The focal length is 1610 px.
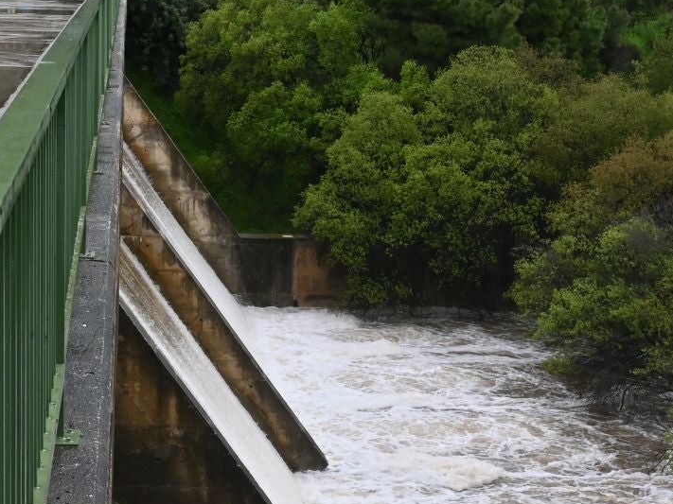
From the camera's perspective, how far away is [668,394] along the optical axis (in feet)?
86.9

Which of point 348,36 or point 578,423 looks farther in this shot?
point 348,36

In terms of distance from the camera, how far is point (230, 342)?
20875 millimetres

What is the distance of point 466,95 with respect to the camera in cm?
3363

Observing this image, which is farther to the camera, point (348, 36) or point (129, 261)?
point (348, 36)

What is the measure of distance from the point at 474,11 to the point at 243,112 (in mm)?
5980

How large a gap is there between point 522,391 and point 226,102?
13512 millimetres

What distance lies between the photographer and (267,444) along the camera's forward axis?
1990cm

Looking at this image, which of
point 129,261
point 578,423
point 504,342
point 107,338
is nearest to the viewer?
point 107,338

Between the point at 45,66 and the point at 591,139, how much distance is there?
2653 centimetres

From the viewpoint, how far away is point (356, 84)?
36207mm

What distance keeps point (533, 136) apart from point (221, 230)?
6.53 metres

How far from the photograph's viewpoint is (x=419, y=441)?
23.0 metres

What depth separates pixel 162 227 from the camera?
81.3ft

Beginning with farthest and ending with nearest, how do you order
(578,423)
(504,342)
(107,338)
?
(504,342), (578,423), (107,338)

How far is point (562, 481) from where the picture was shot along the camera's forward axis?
21625 mm

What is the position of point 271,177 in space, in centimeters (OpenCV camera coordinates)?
(-148, -168, 3666)

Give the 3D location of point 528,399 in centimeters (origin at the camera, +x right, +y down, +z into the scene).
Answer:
(312, 240, 2608)

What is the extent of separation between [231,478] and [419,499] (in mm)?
7470

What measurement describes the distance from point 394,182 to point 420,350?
13.9ft

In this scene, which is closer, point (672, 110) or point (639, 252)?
point (639, 252)

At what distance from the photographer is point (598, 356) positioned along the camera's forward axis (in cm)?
2648

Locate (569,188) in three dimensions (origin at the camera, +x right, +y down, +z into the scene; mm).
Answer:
(4344, -1172, 30264)
